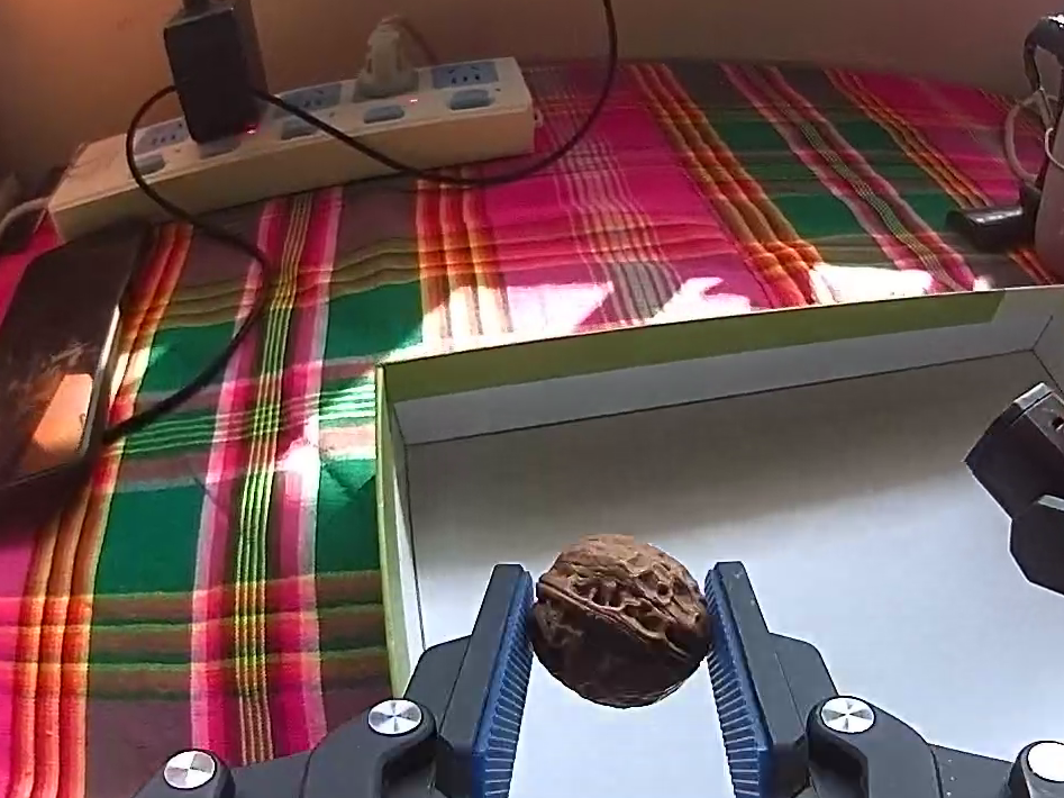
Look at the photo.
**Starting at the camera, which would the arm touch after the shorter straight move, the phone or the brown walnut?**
The brown walnut

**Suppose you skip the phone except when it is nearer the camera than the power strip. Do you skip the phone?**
No

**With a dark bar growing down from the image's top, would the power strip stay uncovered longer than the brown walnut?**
No

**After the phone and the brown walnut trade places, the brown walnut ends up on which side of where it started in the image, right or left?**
Left

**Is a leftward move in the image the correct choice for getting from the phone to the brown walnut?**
No

